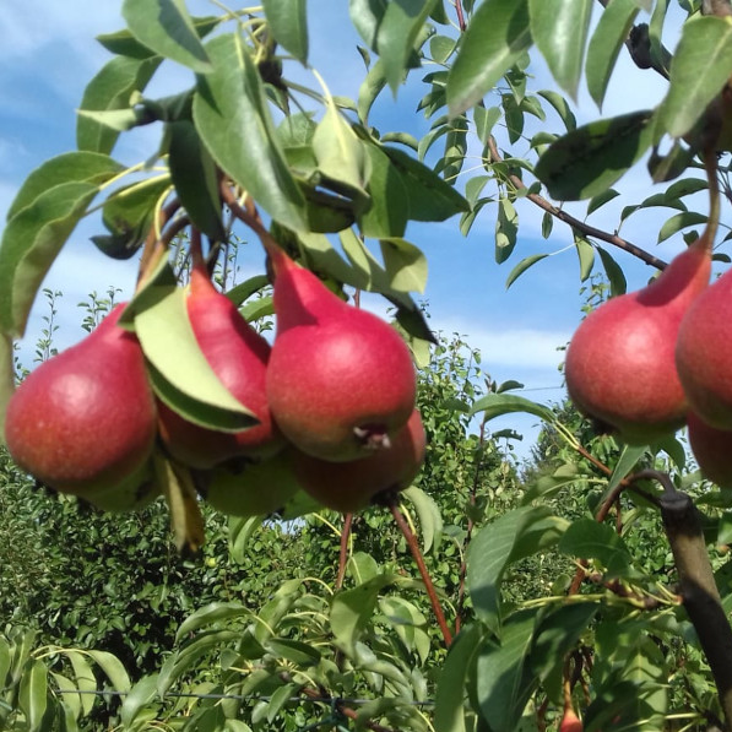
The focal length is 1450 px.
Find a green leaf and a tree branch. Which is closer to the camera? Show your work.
Green leaf: at (245, 131), depth ≈ 59.2 cm
Tree branch: at (571, 218), depth ≈ 109.9 cm
Comparison: 59.2 < 109.9
Closer to the camera: green leaf
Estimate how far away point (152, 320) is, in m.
0.602
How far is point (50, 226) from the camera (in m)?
0.613
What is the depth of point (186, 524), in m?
0.629
